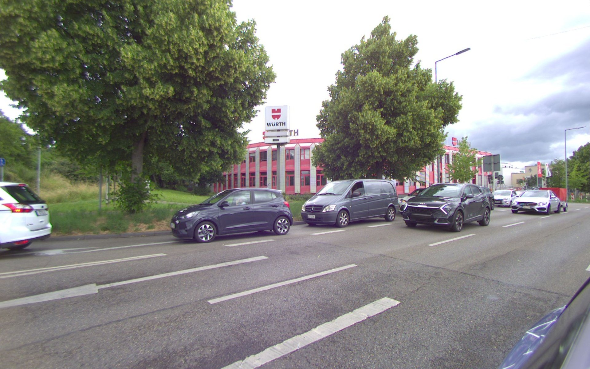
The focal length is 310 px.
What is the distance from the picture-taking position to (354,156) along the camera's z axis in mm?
18624

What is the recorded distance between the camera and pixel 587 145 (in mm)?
56562

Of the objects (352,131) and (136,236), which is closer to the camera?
(136,236)

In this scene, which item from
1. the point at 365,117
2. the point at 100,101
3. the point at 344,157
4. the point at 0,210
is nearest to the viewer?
the point at 0,210

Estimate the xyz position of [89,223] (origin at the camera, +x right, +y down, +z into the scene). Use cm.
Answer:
(-658, 132, 994)

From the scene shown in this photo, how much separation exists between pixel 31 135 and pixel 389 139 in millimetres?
16117

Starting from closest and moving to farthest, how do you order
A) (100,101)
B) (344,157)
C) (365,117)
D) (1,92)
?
(100,101), (1,92), (365,117), (344,157)

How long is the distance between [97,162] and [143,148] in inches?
75.1

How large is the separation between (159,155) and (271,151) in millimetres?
28319

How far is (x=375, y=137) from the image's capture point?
16038mm

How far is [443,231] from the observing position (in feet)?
33.1

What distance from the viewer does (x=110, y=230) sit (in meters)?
10.0

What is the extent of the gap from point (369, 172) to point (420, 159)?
11.1 feet

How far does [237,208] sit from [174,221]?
5.92 ft

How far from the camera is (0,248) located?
6393 millimetres

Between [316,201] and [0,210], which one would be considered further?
[316,201]

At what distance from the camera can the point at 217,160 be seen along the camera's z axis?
39.6ft

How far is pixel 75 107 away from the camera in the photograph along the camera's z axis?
920 centimetres

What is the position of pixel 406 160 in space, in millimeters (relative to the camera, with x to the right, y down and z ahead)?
(7549, -1261, 19978)

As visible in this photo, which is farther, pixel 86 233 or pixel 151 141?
pixel 151 141

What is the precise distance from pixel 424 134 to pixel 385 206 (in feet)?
22.4

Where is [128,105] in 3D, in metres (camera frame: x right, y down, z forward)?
(-5.65, -2.52, 10.62)

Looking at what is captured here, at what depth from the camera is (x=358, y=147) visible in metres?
19.0
